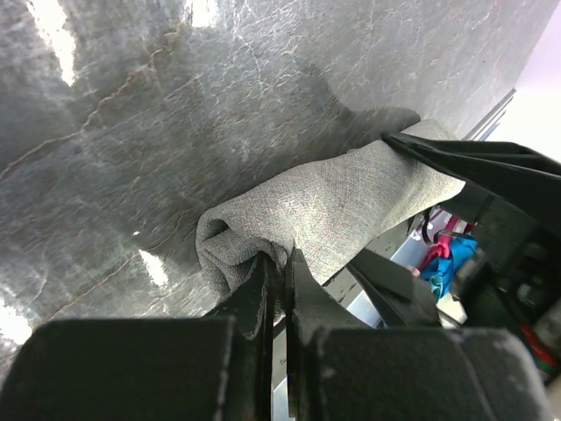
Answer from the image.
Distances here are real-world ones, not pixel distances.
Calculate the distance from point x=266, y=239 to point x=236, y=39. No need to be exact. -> 3 in
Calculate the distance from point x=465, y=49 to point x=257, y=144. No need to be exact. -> 9 in
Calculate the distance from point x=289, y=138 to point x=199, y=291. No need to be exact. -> 3 in
